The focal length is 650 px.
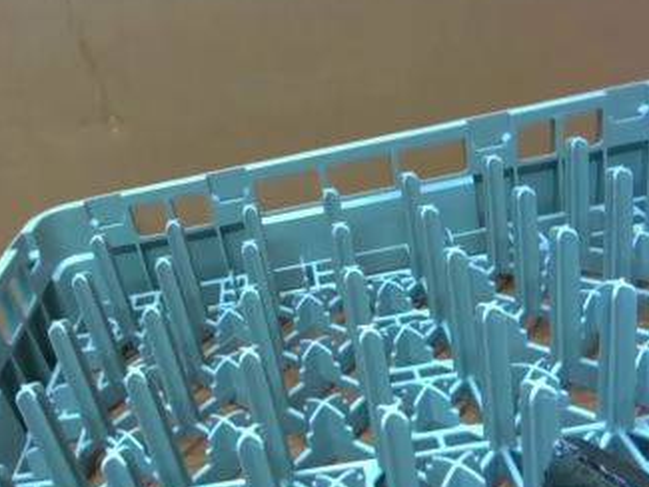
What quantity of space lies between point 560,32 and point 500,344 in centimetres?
38.5

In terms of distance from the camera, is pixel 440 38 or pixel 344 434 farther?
pixel 440 38

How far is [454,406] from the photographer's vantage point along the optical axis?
0.36 metres

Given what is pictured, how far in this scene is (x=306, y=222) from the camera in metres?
0.49

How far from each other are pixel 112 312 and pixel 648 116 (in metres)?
0.40

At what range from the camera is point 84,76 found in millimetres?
566

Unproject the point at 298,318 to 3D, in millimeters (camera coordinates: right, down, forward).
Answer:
(-19, 49, 430)

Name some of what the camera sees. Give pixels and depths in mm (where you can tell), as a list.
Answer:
- grey dish rack [396,378]
- cardboard wall [198,36]: 558 mm

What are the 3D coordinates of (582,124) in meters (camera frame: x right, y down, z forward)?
(0.179, -0.084, 0.486)

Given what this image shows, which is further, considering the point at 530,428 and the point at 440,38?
the point at 440,38

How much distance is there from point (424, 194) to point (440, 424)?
0.642 ft

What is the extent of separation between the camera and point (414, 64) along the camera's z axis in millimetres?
585

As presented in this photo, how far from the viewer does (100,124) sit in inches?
23.08

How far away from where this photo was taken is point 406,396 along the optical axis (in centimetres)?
35.3

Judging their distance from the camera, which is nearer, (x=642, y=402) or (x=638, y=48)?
(x=642, y=402)

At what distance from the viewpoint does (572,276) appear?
1.128 ft

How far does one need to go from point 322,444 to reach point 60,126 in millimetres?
408

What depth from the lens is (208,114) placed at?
59.1 centimetres
